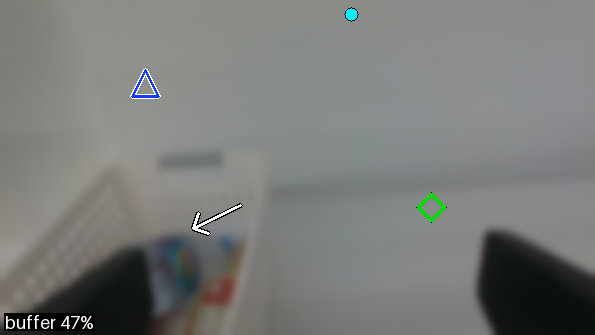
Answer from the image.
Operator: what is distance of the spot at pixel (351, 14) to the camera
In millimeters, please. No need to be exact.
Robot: around 535 mm
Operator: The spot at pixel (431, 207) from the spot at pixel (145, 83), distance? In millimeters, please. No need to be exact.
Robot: around 428 mm
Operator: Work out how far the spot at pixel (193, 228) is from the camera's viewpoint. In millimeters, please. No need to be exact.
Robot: around 511 mm
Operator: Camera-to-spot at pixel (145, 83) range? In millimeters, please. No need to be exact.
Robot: around 577 mm
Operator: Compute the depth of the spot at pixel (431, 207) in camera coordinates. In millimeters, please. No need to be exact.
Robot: around 582 mm
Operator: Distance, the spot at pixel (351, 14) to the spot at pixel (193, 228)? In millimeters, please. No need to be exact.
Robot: around 332 mm
